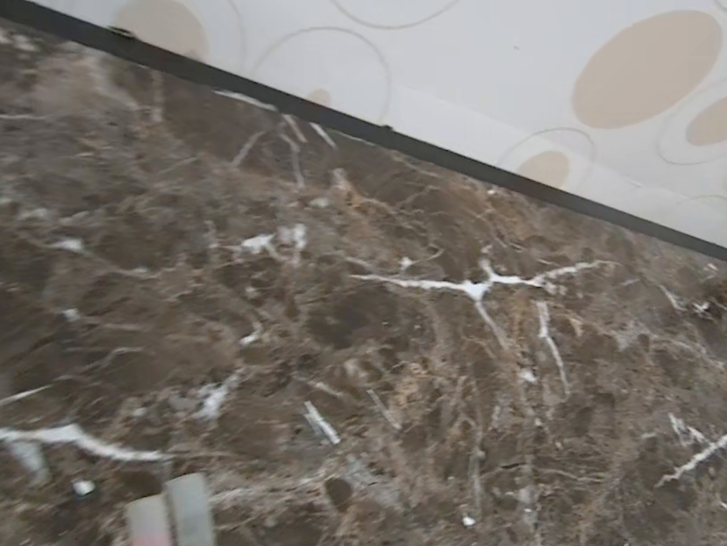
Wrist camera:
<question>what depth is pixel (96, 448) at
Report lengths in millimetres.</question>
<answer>240 millimetres</answer>
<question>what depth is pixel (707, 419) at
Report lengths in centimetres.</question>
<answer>50.6 centimetres</answer>
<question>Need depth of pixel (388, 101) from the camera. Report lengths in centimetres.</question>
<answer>45.6 centimetres</answer>
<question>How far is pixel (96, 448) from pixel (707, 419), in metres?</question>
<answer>0.491 metres</answer>
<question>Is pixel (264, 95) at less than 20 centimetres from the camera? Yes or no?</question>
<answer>No</answer>
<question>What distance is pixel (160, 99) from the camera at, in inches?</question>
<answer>13.4 inches</answer>
